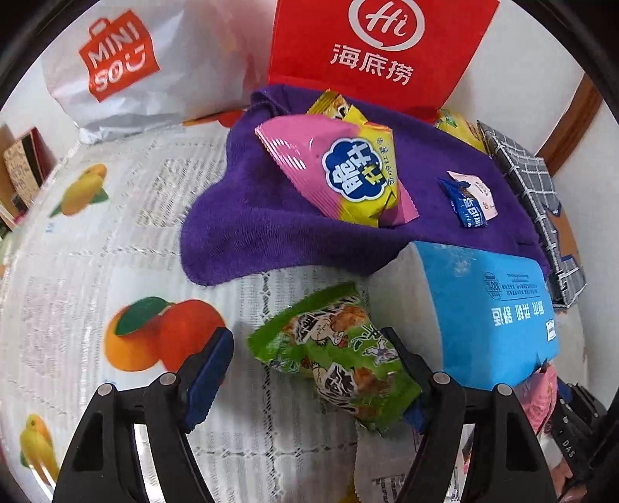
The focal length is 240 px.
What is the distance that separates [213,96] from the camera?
0.640 ft

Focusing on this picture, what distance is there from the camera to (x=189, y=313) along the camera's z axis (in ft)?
0.403

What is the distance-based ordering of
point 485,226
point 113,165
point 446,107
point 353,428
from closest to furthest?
1. point 353,428
2. point 113,165
3. point 485,226
4. point 446,107

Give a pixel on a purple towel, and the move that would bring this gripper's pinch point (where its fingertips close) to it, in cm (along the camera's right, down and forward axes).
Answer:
(271, 217), offset (-1.7, -6.1, -1.3)

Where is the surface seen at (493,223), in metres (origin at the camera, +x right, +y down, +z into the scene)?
(0.226, -0.055, 0.216)

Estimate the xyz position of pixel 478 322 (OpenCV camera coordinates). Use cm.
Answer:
(8.0, 2.4, 8.6)

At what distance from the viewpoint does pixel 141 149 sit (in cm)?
17.6

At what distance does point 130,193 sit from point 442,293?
0.224 meters

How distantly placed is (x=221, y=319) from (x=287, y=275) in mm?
47

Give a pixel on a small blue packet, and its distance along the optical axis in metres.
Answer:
(466,207), 0.198 metres

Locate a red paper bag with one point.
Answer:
(371, 50)

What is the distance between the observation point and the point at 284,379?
4.62 inches

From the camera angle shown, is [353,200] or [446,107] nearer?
[353,200]

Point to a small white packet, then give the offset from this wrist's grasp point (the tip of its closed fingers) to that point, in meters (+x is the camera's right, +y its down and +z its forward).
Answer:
(478,190), offset (0.208, -0.129, 0.088)

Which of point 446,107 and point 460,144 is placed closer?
point 460,144

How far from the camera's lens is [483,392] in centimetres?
6.3

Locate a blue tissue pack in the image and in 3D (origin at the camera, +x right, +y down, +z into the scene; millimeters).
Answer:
(488, 310), at (89, 20, 89)

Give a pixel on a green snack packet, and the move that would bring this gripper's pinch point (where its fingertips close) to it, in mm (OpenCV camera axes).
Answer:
[337,356], offset (13, 0, -41)

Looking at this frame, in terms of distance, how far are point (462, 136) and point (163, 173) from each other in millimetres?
388

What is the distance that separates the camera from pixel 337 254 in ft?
0.454

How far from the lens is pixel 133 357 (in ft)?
0.338

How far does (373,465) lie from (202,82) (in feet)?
1.105

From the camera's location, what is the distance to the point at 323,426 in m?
0.108
